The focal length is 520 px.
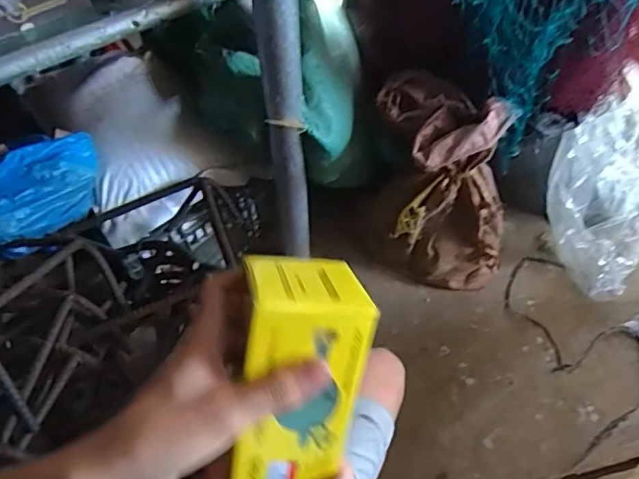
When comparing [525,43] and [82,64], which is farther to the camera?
[82,64]

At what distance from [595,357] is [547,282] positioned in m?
0.204

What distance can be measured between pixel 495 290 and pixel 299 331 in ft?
3.420

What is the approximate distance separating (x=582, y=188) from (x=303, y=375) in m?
1.106

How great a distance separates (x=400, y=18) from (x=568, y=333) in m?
0.760

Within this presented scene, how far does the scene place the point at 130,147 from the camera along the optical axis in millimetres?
966

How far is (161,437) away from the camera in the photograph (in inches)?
10.46

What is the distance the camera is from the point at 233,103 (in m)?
0.868

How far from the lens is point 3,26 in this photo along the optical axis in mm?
695

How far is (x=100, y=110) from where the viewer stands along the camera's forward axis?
0.986 m

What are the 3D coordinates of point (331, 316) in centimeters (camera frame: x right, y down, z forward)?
(0.7, 4.3, 28.4)

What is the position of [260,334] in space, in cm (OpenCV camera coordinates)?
(-3.2, 5.3, 28.0)

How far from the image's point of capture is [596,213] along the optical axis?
1177 millimetres

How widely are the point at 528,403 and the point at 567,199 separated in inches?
17.44

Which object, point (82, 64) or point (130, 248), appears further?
point (82, 64)

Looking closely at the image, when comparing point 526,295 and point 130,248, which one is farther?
point 526,295

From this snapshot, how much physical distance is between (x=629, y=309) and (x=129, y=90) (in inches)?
45.95

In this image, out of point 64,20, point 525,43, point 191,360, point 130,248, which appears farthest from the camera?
point 130,248

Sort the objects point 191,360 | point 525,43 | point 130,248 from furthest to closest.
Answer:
point 130,248, point 525,43, point 191,360

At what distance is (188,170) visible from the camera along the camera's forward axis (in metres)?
0.990

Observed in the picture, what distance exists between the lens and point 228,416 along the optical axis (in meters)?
0.273

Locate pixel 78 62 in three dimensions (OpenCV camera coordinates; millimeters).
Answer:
(-472, -339, 1090)

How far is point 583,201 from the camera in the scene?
1.198 metres
